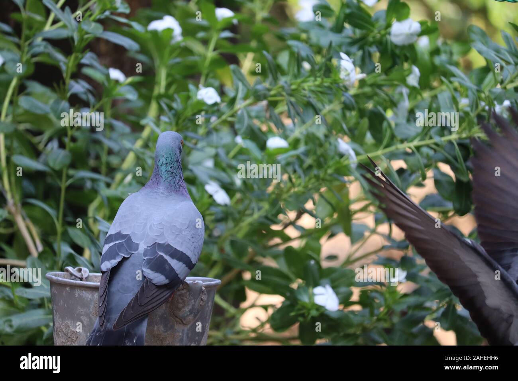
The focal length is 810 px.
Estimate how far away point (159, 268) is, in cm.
106.2
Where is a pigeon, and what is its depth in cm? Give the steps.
Pixel: (147, 249)
Edges: (114, 344), (183, 140)
Apparent span = √((183 − 114)² + (344 − 140)²) = 215 px
True span ≈ 28.9 cm
Depth = focal length × true span / apparent span = 810 × 28.9 / 215 = 108.9 cm
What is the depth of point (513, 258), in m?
1.435
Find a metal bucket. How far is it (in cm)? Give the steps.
Pixel: (160, 321)
Edges: (53, 307), (210, 315)
Apparent span = √((210 − 53)² + (315 − 307)²) = 157 px
True span ≈ 21.6 cm
Depth = focal length × true span / apparent span = 810 × 21.6 / 157 = 111.4 cm
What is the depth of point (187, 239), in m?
1.109
